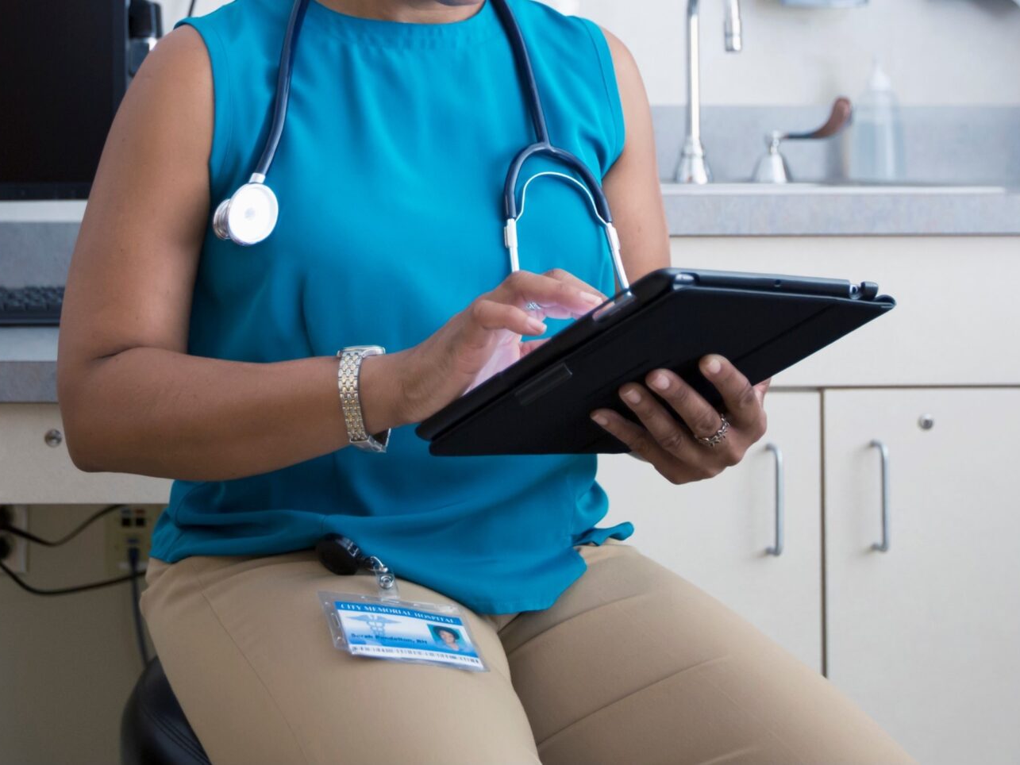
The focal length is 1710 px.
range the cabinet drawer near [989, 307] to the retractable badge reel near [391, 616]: 0.8 meters.
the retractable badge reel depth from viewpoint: 0.9 meters.
